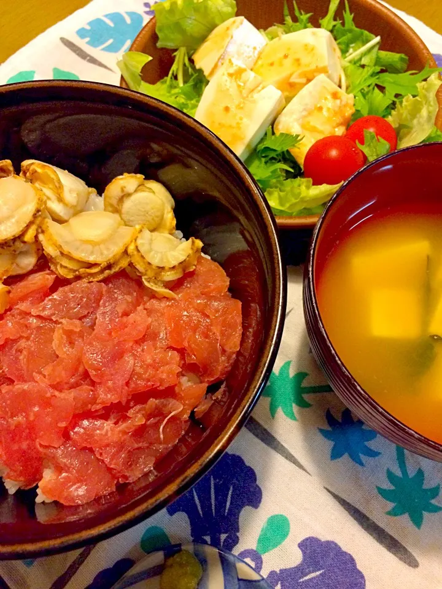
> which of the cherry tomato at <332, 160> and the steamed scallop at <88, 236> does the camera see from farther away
I'd go with the cherry tomato.
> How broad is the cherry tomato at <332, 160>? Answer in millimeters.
Somewhere near 29mm.
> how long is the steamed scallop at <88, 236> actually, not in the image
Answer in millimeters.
I'd put the steamed scallop at <88, 236> at 35mm.
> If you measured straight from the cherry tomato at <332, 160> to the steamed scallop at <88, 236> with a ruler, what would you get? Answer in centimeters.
13.4cm
